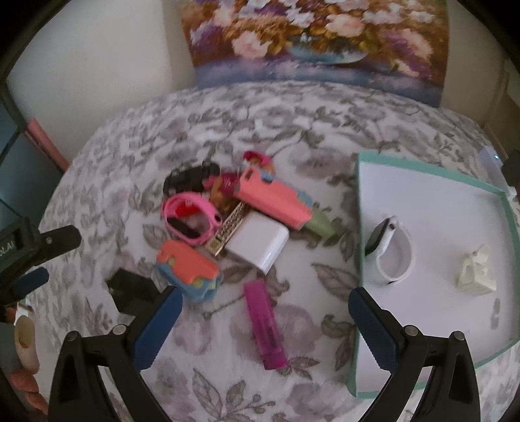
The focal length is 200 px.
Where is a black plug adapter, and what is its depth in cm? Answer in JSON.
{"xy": [132, 289], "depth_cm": 15.2}
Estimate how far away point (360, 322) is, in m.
0.087
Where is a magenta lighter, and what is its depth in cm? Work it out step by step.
Pixel: (265, 325)
Edge pixels: (251, 328), (276, 321)
Apparent size = √((276 - 251)² + (328 - 321)²) = 26 px
True size ≈ 2.1 cm
Distance = focal length · true size / apparent size = 200 · 2.1 / 26 = 16.2 cm
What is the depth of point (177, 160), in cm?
27.6
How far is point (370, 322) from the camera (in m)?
0.078
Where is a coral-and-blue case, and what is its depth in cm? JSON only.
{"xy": [188, 271], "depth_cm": 17.2}
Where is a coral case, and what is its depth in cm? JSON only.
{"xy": [275, 201], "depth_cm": 16.6}
